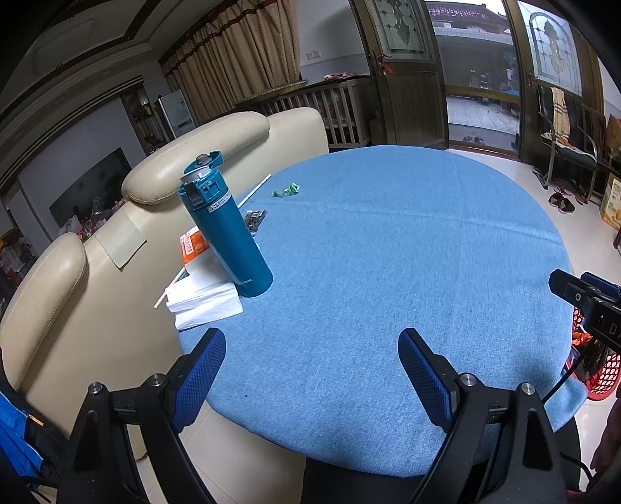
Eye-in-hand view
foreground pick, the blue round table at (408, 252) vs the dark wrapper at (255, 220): the blue round table
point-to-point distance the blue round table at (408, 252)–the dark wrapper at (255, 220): 35.9 centimetres
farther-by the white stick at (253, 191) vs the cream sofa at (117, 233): 24.6 centimetres
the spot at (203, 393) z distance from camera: 8.6 centimetres
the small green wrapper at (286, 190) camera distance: 62.3 centimetres
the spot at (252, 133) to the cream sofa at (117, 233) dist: 51.7 centimetres
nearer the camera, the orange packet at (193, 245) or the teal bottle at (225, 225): the teal bottle
